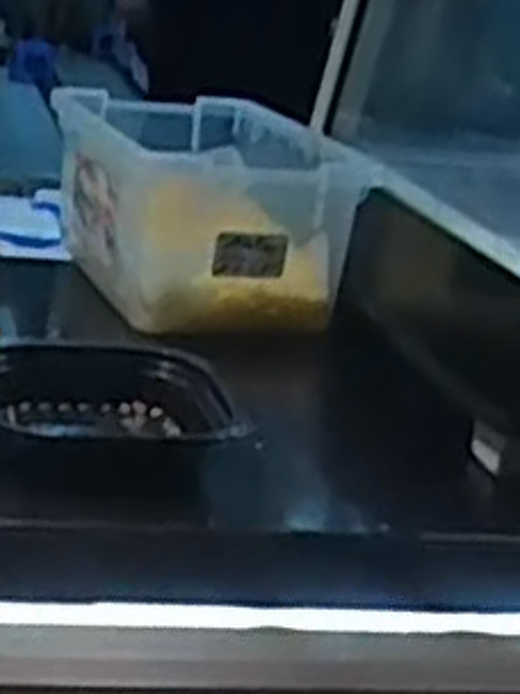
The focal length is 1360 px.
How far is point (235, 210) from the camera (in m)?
0.913
